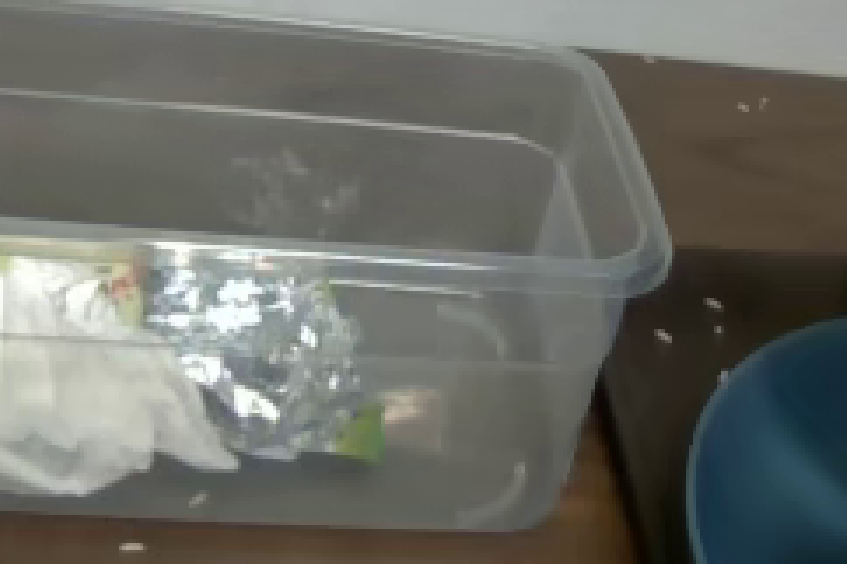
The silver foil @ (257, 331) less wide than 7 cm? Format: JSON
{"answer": true}
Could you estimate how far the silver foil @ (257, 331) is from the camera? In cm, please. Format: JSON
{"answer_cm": 26.6}
